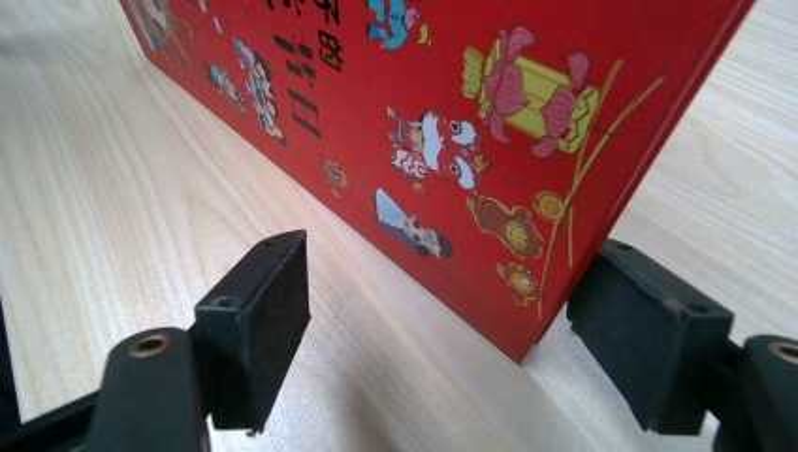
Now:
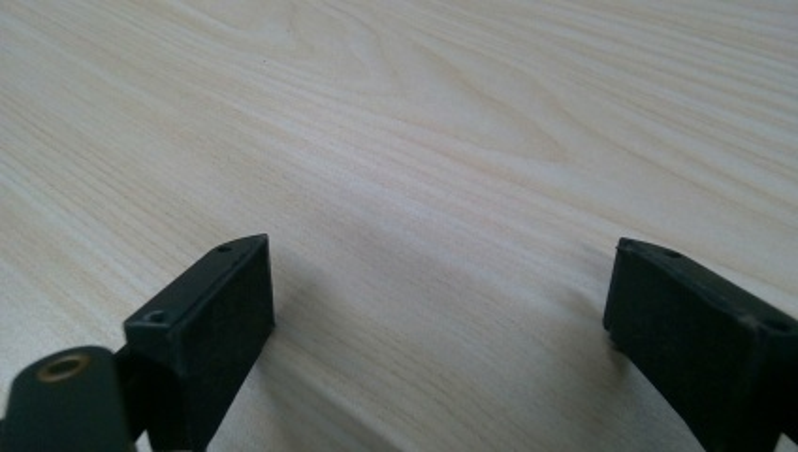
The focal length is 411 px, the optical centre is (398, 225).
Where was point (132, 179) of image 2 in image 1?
hidden
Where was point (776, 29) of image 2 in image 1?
out of view
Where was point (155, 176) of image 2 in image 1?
hidden
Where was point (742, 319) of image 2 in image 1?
on the gripper
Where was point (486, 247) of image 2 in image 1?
out of view
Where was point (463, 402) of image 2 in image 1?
out of view
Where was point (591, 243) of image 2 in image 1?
out of view
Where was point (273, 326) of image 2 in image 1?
on the gripper
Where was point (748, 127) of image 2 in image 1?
out of view
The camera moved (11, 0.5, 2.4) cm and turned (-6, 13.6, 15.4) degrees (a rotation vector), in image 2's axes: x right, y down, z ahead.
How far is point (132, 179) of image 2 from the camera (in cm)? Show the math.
Same point in image 1: hidden, so can't triangulate
Depth by eye ≈ 12.2 cm
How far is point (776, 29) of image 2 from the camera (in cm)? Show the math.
Same point in image 1: out of view, so can't triangulate
Depth by eye ≈ 15.5 cm
